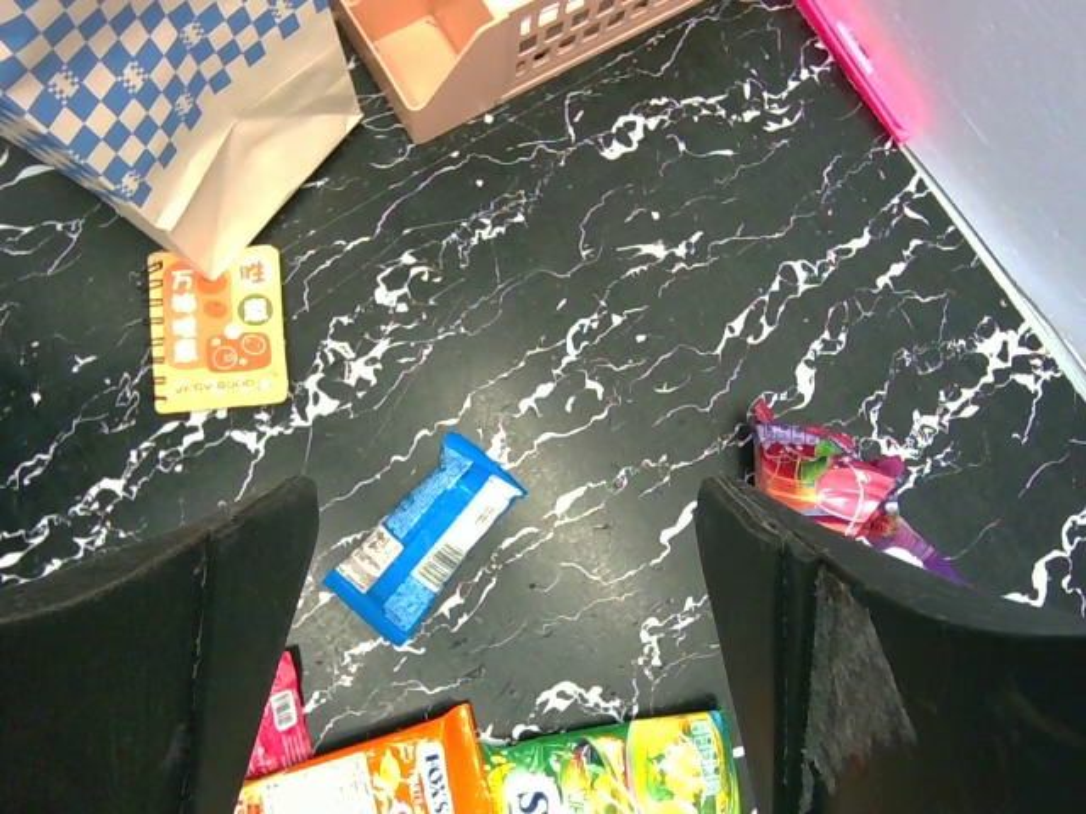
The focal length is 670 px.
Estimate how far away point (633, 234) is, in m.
0.471
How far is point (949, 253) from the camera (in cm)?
49.7
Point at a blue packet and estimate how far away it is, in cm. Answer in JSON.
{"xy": [401, 567], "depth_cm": 40.8}
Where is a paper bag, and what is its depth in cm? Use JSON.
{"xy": [194, 111], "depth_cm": 32.6}
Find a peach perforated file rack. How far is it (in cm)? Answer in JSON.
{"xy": [472, 43], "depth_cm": 38.9}
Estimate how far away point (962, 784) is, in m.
0.066
